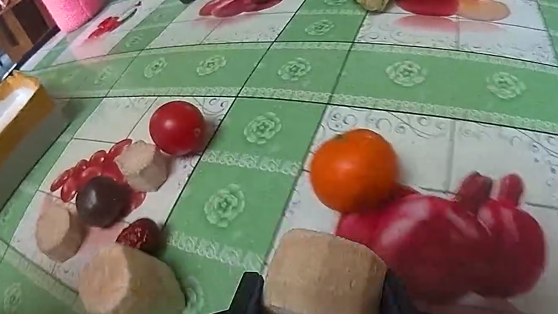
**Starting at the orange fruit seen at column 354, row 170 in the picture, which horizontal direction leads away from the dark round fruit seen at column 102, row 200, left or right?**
Right

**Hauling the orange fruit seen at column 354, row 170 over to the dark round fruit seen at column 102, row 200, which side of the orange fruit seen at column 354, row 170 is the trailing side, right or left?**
Right

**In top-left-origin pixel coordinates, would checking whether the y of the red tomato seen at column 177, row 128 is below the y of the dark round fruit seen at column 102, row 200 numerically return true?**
Yes

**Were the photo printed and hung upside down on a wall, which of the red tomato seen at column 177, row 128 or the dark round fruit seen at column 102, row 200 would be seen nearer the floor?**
The red tomato

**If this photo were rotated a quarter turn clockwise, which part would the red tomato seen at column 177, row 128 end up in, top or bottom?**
Top

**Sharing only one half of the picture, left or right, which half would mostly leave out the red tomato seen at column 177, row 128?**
Right

